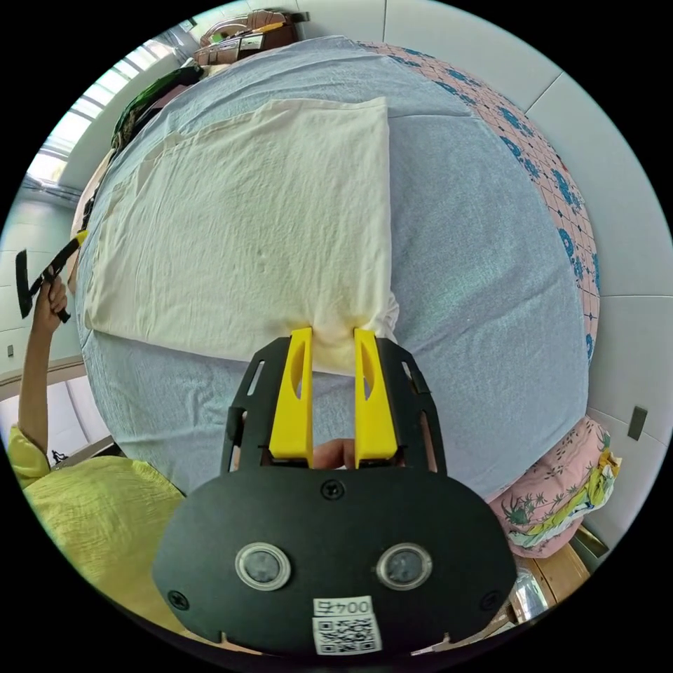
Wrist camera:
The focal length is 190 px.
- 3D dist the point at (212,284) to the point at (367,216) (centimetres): 17
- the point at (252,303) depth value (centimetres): 18
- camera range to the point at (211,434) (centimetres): 20
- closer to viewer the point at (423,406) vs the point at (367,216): point at (423,406)
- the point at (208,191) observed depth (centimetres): 17
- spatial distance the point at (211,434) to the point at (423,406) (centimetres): 25
